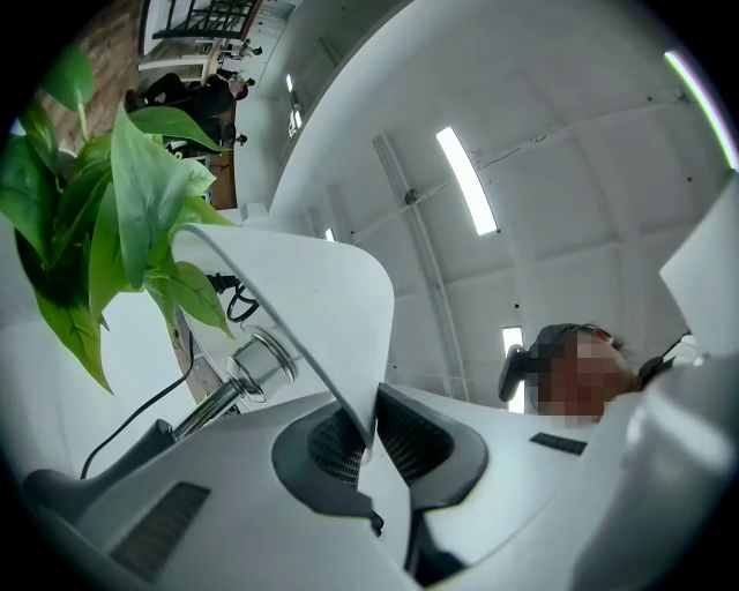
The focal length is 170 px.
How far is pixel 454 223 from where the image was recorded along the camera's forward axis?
2375 millimetres

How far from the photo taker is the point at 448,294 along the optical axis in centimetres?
273.1

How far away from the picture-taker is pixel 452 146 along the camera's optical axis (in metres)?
1.377

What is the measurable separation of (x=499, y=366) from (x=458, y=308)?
1.172 meters

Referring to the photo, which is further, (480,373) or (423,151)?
(480,373)

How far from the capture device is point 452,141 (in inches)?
53.47

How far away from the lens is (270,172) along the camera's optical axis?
3.791m

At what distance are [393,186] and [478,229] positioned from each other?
1.822 m

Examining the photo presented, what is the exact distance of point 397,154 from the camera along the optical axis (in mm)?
2582

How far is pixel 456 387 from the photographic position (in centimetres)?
282.6

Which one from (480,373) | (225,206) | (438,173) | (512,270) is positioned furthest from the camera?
(225,206)

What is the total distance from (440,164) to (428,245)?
4.224ft

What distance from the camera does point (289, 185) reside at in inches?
125.47

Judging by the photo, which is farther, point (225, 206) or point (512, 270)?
point (225, 206)

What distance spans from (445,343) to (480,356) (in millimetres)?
640

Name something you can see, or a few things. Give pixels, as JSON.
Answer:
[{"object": "shade", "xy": [311, 301]}, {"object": "lamp", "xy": [263, 365]}]

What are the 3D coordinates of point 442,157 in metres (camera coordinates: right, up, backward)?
(1.062, 2.104, -2.118)

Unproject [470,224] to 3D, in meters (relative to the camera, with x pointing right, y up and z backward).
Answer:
(1.415, 1.042, -2.222)
